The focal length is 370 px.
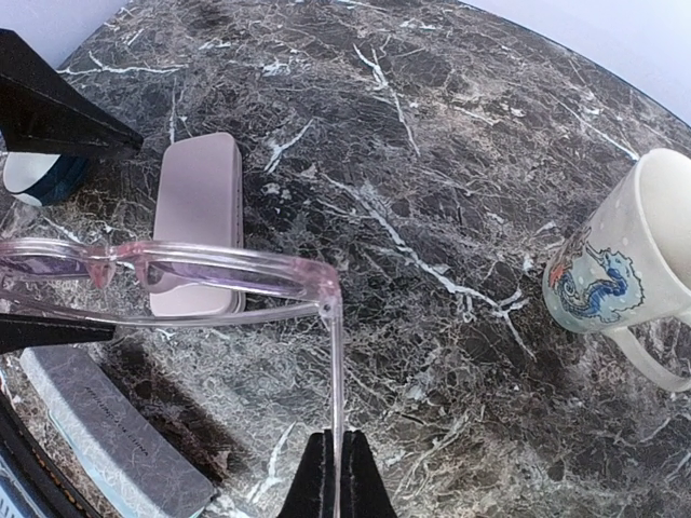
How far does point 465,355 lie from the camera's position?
255 mm

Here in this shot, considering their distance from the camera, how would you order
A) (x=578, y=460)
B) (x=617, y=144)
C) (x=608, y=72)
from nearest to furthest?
(x=578, y=460)
(x=617, y=144)
(x=608, y=72)

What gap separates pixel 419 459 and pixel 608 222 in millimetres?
197

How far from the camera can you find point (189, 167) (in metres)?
0.29

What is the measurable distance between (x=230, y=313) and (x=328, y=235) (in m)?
0.10

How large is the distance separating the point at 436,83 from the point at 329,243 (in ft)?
0.68

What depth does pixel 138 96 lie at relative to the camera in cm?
37.5

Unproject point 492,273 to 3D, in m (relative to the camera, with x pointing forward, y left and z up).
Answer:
(0.274, -0.124, -0.011)

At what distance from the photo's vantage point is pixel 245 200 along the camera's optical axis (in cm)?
31.1

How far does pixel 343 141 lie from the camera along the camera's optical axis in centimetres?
32.5

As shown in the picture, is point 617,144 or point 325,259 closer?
point 325,259

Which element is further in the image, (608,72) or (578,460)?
(608,72)

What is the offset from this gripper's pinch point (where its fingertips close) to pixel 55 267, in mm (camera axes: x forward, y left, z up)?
(17, 104, 49)

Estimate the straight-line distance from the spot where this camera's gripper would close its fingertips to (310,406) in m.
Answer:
0.17

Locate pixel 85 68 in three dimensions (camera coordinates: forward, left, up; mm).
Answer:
(417, 375, 287)

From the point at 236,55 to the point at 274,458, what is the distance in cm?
41.6

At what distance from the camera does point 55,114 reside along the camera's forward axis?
10.3 centimetres

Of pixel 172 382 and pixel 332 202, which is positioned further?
pixel 332 202

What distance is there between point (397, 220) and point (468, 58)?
8.92 inches

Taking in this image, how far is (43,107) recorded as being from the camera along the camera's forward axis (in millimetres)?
98

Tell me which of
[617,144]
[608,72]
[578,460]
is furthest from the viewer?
[608,72]

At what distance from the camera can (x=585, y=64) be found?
1.160 ft

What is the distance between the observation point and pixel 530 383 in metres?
0.24

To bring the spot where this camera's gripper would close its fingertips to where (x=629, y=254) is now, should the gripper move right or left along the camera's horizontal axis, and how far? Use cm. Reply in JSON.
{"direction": "right", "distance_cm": 15.2}

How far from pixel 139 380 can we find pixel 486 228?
311 millimetres

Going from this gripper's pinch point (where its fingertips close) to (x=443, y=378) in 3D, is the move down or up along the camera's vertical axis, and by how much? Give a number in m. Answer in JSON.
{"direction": "down", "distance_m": 0.034}

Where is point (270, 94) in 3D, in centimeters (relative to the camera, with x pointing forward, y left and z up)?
(35.3, 6.7, 17.1)
